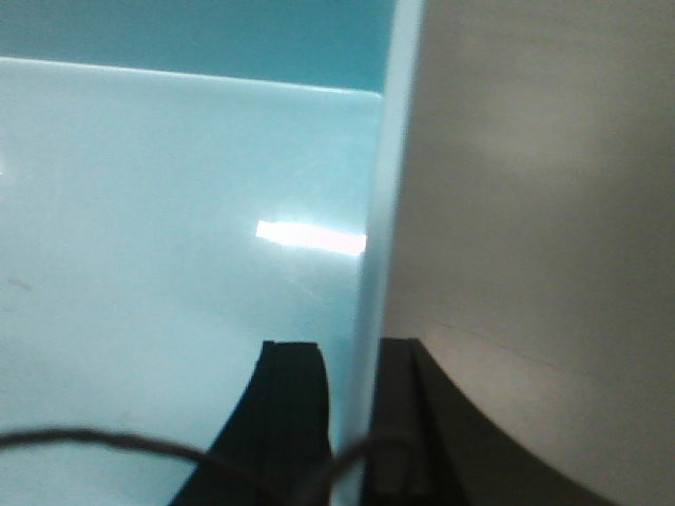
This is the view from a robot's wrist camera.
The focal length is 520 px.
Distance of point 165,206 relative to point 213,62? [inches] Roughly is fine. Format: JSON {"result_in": 2}
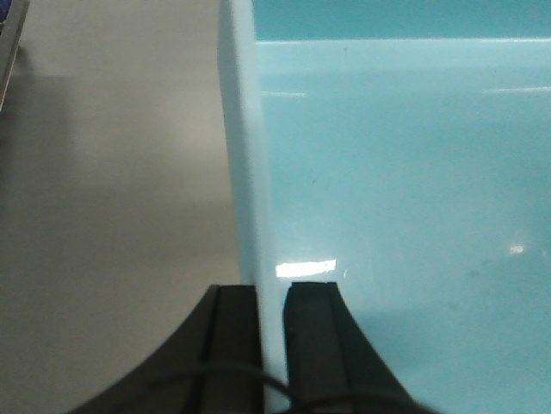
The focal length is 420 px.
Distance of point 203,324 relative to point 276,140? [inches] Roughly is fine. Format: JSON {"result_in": 4}
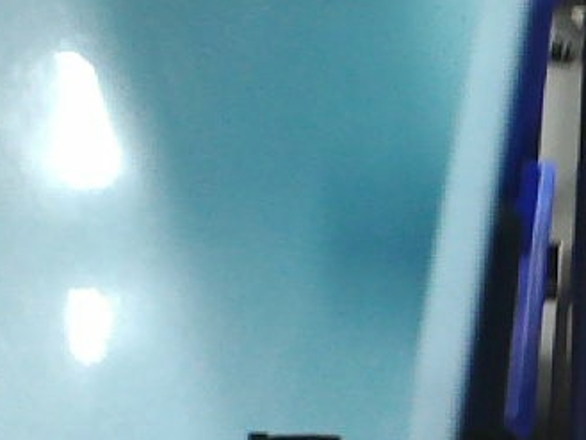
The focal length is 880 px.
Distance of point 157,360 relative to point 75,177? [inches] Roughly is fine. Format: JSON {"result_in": 2}
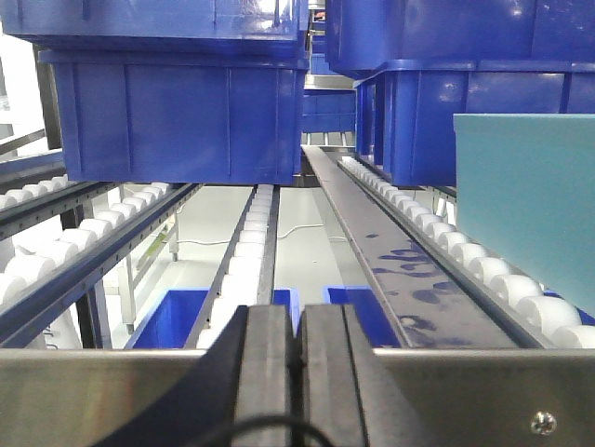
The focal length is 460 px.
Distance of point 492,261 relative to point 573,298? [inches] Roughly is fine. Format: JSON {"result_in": 3}
